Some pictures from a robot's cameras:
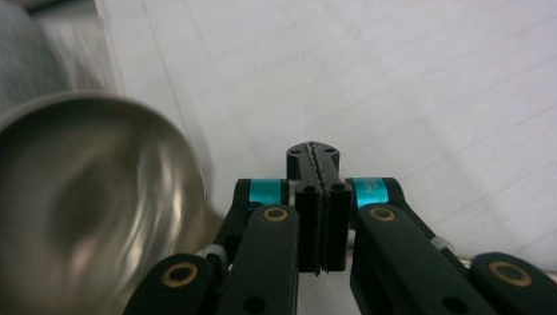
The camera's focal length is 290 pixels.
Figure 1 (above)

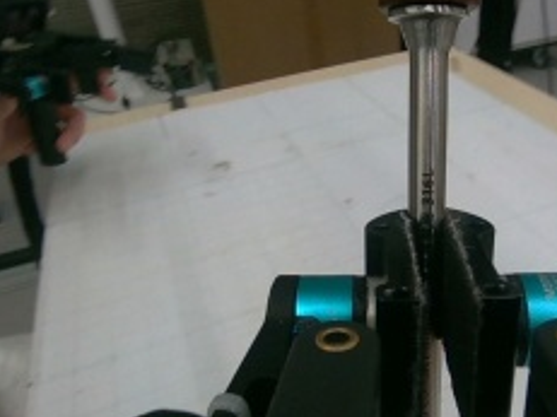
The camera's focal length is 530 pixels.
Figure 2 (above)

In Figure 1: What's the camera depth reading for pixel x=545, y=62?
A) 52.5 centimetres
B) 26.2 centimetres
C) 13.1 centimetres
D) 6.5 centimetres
C
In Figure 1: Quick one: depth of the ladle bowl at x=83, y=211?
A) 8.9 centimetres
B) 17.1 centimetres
A
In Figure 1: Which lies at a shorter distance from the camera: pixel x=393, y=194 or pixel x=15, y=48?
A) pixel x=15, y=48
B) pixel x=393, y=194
B
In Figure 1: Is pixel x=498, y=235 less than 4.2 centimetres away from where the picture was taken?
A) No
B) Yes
A
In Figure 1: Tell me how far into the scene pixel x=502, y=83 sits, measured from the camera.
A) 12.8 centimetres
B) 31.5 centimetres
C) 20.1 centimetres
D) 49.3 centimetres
A
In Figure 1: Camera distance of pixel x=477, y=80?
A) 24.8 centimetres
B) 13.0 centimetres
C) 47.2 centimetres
B
